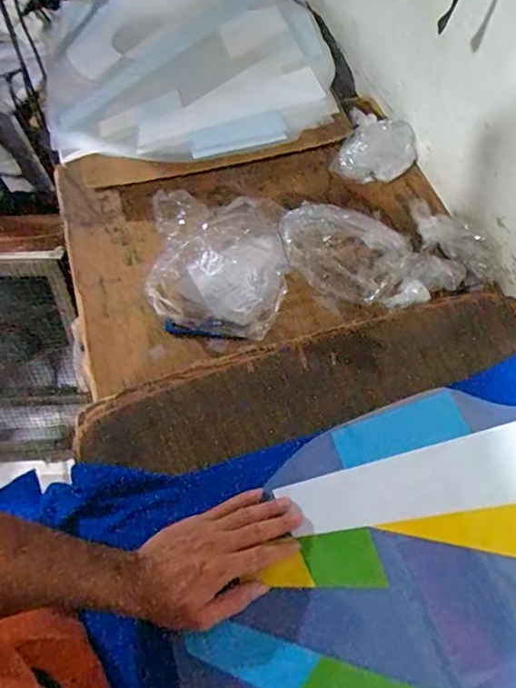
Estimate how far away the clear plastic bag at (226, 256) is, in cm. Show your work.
Opposite edges: (238, 197), (238, 338)
Real size ≈ 19.8 cm
Apparent size = 338 - 197 = 141 px
Focal length ≈ 520 px
Distance from the camera = focal length × real size / apparent size = 520 × 19.8 / 141 = 73.0 cm
